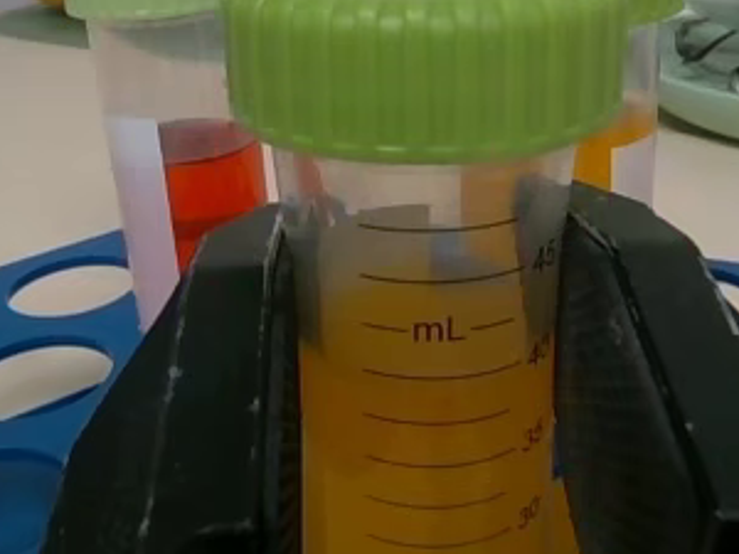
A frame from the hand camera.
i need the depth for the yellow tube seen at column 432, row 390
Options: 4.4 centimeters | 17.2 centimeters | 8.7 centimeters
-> 8.7 centimeters
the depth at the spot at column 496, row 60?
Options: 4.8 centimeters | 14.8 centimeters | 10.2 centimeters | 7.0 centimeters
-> 7.0 centimeters
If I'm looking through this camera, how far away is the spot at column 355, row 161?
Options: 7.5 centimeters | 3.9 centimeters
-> 7.5 centimeters
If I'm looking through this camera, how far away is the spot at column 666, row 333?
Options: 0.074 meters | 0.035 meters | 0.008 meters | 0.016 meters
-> 0.074 meters
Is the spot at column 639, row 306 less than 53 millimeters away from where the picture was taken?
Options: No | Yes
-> No
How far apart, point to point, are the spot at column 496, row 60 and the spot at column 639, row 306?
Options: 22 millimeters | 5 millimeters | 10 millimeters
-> 22 millimeters
